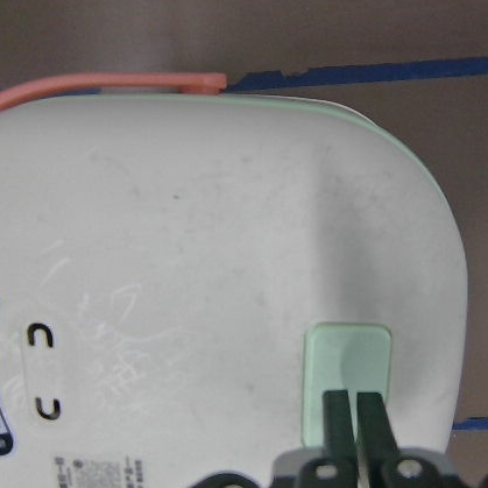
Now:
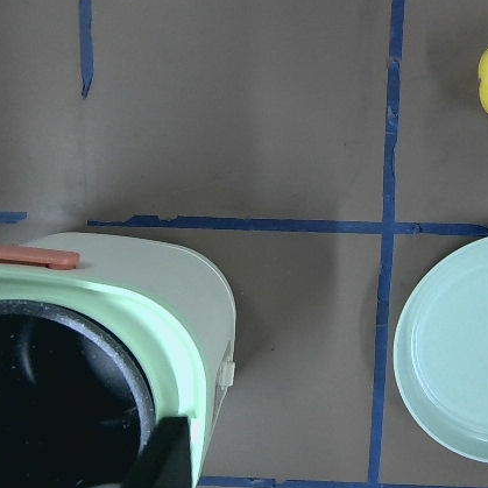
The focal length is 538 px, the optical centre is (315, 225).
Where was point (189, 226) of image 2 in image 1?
[325, 82]
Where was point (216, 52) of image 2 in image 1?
out of view
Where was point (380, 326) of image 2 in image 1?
out of view
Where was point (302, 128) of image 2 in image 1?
out of view
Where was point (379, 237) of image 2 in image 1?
out of view
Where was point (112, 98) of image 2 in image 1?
out of view
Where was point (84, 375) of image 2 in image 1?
hidden
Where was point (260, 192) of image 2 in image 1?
[426, 21]
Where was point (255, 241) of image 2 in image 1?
[420, 95]
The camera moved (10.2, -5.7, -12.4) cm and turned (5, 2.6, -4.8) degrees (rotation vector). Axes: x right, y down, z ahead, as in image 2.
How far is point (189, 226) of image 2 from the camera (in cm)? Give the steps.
In image 1: (325, 82)
Lens distortion: small
Corrected for the turn = (325, 82) rotated by (-5, -2.6, 4.8) degrees = (310, 132)
Shift in x = 310 − 189 = 121 px
Pixels from centre = 310 − 315 = -5 px
Depth = (focal length × move right − pixels from centre × move ahead) ÷ shift = (538 × 10.2 − (-5) × (-12.4)) ÷ 121 = (5487.6 − 62) ÷ 121 = 5425.6 ÷ 121 = 44.8 cm
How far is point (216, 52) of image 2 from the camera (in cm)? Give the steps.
In image 1: out of view, so can't triangulate
Depth ≈ 42.1 cm
